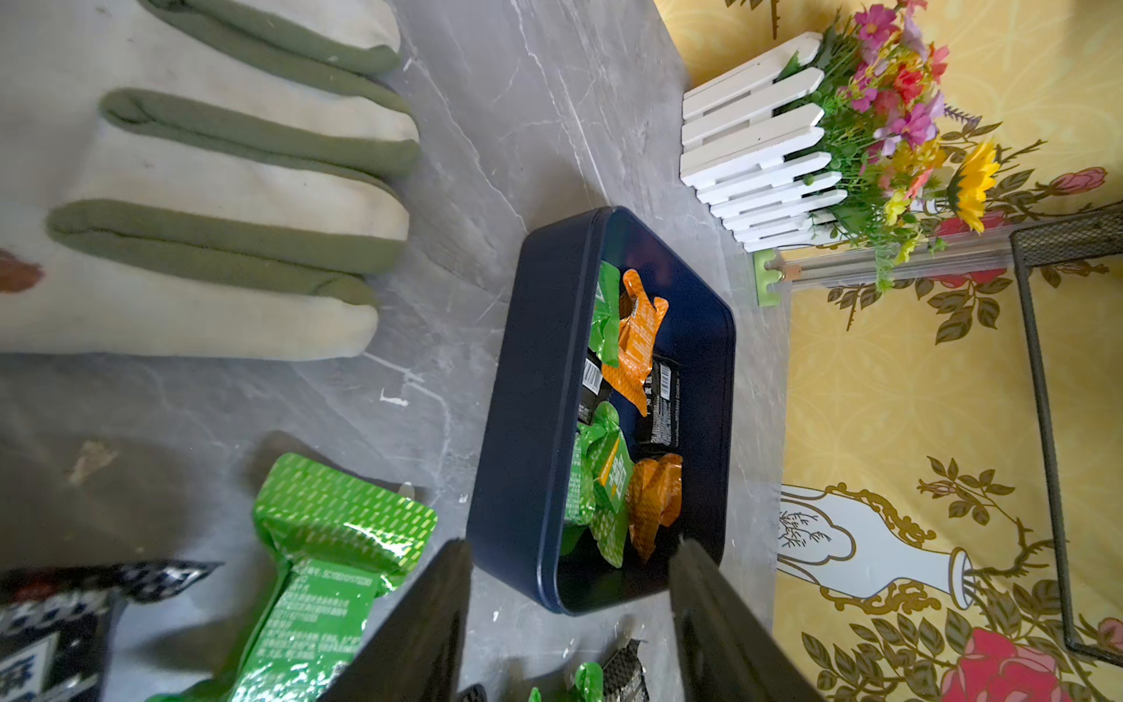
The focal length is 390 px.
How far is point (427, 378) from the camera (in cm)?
18.5
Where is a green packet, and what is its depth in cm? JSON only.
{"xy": [606, 303], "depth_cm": 25.4}
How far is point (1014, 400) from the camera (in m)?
0.522
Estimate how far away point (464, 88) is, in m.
0.207
